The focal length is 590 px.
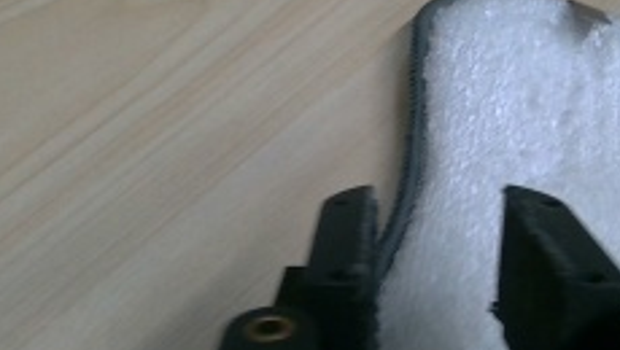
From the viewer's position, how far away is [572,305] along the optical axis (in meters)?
0.068

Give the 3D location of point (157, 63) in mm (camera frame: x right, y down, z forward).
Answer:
(-41, -31, 168)

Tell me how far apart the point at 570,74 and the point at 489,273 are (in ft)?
0.251

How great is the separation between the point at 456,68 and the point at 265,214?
0.228 feet

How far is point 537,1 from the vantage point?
18.2 centimetres

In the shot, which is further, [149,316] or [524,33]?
[524,33]

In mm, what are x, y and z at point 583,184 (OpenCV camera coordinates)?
(74, 2, 150)

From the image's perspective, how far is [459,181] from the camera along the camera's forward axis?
14.2 cm

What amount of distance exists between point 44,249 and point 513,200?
103 millimetres

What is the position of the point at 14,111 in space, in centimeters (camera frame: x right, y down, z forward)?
(-7.2, -1.6, 15.5)

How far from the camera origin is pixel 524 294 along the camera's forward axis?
8.3 centimetres

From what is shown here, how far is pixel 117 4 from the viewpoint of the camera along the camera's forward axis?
177 mm

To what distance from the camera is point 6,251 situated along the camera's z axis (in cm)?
13.7

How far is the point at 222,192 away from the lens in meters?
0.149

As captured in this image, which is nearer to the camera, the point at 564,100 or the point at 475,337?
the point at 475,337

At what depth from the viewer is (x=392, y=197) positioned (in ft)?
0.501

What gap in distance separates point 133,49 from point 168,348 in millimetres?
85

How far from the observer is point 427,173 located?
0.475ft

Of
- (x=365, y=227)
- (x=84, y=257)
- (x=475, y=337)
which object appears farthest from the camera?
(x=84, y=257)

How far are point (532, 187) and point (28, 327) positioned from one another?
0.397 feet

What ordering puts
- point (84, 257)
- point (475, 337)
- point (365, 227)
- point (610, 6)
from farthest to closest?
point (610, 6)
point (84, 257)
point (475, 337)
point (365, 227)

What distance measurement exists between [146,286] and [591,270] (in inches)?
3.85

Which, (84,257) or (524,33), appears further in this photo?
(524,33)
